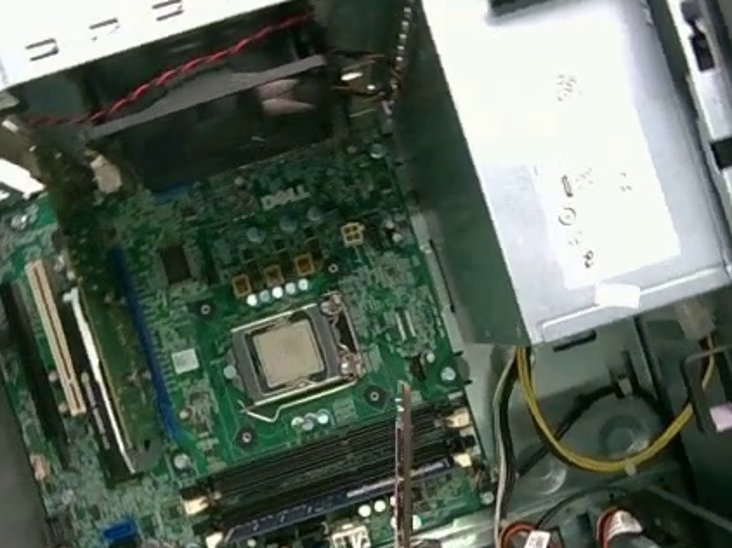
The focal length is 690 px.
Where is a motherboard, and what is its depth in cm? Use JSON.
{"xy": [210, 340], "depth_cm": 38.4}
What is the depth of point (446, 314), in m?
0.392
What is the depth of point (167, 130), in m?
0.261
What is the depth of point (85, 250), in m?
0.332
